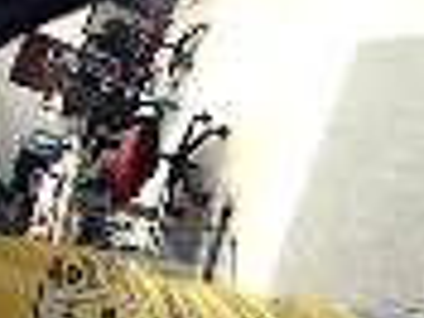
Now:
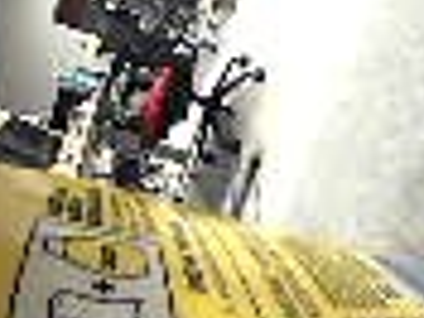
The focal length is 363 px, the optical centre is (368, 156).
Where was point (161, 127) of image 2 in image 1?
[132, 187]
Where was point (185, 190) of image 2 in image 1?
[157, 242]
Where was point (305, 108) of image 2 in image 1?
[270, 159]
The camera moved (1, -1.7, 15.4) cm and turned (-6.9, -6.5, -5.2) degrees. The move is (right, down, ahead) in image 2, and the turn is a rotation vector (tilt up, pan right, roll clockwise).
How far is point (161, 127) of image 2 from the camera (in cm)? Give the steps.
Same point in image 1: (132, 187)
Lens distortion: too large to triangulate
Depth ≈ 194.8 cm
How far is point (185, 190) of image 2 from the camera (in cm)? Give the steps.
Same point in image 1: (157, 242)
Lens distortion: too large to triangulate
Depth ≈ 217.0 cm
